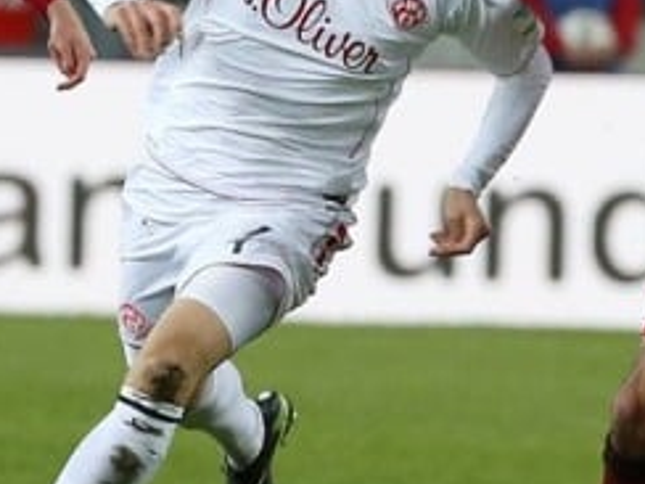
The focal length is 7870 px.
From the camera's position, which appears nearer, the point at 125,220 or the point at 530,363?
the point at 125,220

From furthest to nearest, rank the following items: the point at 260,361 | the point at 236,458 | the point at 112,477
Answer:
the point at 260,361 > the point at 236,458 > the point at 112,477

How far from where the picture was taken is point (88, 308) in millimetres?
33140

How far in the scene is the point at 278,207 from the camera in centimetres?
1669

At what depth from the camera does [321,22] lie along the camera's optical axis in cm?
1687

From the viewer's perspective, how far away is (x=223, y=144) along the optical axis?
55.5 ft

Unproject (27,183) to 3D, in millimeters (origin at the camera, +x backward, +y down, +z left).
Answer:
(-33170, -245, 1242)

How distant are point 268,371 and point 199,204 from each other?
12.7 metres

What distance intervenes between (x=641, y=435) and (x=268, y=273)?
2.91 feet

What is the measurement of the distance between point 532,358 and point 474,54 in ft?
45.1

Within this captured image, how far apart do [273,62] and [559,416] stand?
35.1ft

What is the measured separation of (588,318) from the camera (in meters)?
33.2

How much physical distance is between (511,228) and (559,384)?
3.64 m

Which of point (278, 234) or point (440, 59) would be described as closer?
point (278, 234)

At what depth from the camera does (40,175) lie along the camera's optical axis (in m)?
33.2

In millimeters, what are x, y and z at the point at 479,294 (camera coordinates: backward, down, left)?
(-33248, 223, -665)

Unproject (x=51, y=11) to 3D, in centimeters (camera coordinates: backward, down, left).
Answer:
(-1836, -54, 63)

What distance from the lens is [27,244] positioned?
3327 cm

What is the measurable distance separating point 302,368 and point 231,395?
1088 centimetres

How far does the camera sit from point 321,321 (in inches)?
1314

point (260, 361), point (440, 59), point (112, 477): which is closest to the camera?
point (112, 477)

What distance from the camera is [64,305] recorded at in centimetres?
3311
